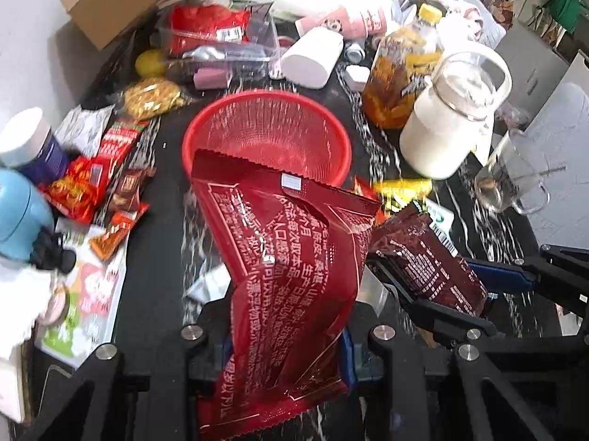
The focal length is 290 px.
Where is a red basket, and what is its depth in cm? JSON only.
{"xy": [284, 131], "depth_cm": 37.1}
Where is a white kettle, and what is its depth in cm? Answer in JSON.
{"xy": [451, 112], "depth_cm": 28.0}
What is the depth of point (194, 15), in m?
0.395
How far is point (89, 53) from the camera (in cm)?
40.0
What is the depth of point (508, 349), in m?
0.067
